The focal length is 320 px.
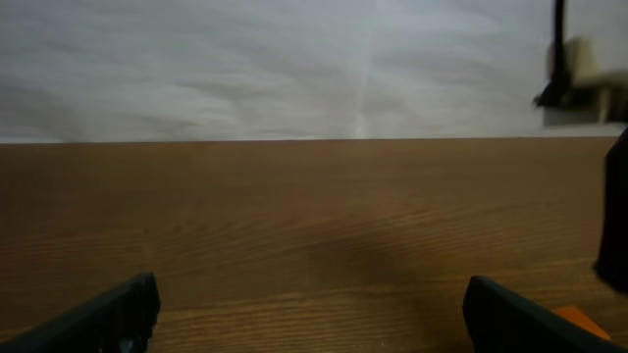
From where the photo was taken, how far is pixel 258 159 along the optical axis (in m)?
0.570

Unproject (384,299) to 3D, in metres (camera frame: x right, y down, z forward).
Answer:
(0.077, 0.122, 0.317)

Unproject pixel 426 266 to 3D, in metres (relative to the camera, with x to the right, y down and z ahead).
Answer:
(0.137, 0.102, 0.363)

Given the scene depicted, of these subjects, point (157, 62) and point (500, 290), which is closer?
point (500, 290)

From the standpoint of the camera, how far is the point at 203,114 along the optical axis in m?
0.600

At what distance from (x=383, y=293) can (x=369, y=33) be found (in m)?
0.464

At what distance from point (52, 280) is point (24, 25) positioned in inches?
16.01

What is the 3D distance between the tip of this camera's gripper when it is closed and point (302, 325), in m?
0.213

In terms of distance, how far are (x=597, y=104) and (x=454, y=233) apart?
0.266 meters

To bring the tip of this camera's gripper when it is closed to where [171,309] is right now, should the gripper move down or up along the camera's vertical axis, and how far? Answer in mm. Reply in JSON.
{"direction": "down", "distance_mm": 85}

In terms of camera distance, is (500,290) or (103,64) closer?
(500,290)

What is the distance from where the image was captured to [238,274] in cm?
33.2

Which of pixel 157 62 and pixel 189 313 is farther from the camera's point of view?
pixel 157 62

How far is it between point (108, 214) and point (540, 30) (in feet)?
2.762

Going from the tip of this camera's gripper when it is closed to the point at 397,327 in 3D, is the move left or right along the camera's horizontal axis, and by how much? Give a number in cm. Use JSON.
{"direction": "right", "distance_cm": 8.3}

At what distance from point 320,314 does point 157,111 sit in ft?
1.550

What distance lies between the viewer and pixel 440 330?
0.286 meters

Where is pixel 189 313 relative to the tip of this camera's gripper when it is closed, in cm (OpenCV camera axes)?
(-10.7, 8.8, 19.1)

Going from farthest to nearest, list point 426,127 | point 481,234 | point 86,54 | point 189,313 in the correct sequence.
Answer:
point 426,127, point 86,54, point 481,234, point 189,313

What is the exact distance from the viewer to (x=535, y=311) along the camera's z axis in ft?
0.232

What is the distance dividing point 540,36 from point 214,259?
2.485ft

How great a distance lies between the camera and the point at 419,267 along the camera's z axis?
361 millimetres

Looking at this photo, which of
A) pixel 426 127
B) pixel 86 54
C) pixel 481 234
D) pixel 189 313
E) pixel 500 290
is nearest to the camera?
pixel 500 290

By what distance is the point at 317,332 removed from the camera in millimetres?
280

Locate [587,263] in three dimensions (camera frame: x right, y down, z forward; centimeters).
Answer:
(34.4, 10.5, 38.7)

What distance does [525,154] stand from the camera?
27.10 inches

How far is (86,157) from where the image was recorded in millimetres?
532
